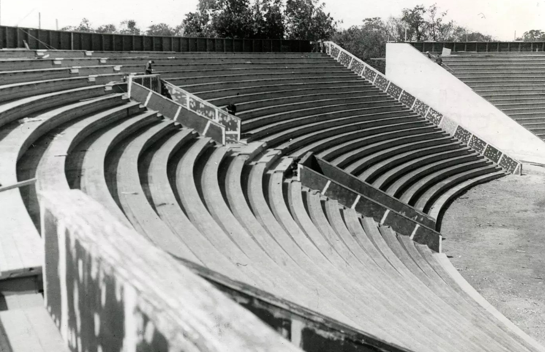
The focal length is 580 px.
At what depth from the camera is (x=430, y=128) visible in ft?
68.1

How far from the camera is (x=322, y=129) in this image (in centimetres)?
1715

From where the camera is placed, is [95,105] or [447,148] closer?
[95,105]

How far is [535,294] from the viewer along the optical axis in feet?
32.4

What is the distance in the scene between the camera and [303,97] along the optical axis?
19.0 meters

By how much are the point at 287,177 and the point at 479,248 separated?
439 centimetres

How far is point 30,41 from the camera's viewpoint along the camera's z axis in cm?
1542

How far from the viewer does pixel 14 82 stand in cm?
970

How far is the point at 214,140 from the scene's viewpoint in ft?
40.9

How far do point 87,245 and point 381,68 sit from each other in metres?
27.0

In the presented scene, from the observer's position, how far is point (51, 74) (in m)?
11.3

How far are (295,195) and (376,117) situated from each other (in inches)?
376

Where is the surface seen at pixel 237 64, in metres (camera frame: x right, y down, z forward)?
(-1.23, -3.93, 20.38)

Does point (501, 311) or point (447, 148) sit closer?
point (501, 311)

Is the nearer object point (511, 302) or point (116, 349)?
point (116, 349)

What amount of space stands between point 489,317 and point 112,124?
6.86 meters

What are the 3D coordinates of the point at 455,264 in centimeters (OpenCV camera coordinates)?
(367, 179, 1153)

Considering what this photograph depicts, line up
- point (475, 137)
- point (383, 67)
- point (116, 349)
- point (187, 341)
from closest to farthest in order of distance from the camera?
point (187, 341) → point (116, 349) → point (475, 137) → point (383, 67)

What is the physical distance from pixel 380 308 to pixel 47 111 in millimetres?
5967

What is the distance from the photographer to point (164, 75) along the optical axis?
15.7m

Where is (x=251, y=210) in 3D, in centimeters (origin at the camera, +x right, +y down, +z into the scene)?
(-32, 55, 910)

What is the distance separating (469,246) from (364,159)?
4.31m

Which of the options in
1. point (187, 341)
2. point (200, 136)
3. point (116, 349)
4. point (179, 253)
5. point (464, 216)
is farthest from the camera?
point (464, 216)
